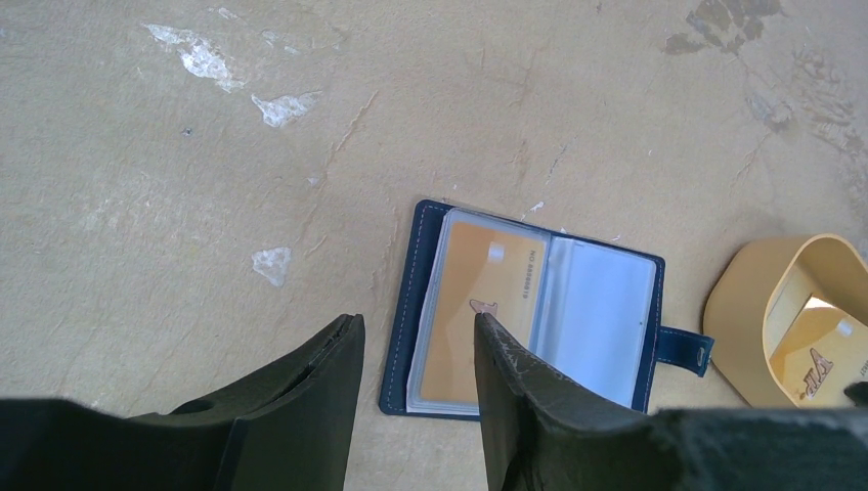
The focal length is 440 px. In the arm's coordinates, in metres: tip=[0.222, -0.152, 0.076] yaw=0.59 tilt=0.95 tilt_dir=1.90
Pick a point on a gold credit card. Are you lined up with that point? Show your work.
Gold credit card: pixel (495, 258)
Going straight down, the gripper lands at: (377, 311)
Offset right in the picture ≈ 0.057 m
Offset up in the picture ≈ 0.026 m
Picture right, in the arm's axes = (cos(yaw), sin(yaw)) = (cos(0.59), sin(0.59)) = (0.831, 0.556)
Picture up, in the arm's axes = (-sin(yaw), cos(yaw)) = (-0.556, 0.831)
Move = offset right × picture right + offset up × picture up = 0.057 × (0.831, 0.556) + 0.026 × (-0.556, 0.831) = (0.033, 0.053) m
Goal = tip + move = (0.222, -0.152) + (0.033, 0.053) = (0.255, -0.099) m
Length of the move = √(0.033² + 0.053²) = 0.062 m
Lined up (within 0.02 m)? 0.062 ≥ 0.02, so no
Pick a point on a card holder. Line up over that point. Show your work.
Card holder: pixel (598, 367)
Going straight down, the gripper lands at: (377, 311)
Offset right in the picture ≈ 0.119 m
Offset up in the picture ≈ -0.031 m
Picture right, in the arm's axes = (cos(yaw), sin(yaw)) = (cos(0.59), sin(0.59)) = (0.831, 0.556)
Picture up, in the arm's axes = (-sin(yaw), cos(yaw)) = (-0.556, 0.831)
Move = offset right × picture right + offset up × picture up = 0.119 × (0.831, 0.556) + (-0.031) × (-0.556, 0.831) = (0.116, 0.040) m
Goal = tip + move = (0.222, -0.152) + (0.116, 0.040) = (0.338, -0.112) m
Length of the move = √(0.116² + 0.040²) = 0.123 m
Lined up already (within 0.02 m)? 0.123 ≥ 0.02, so no
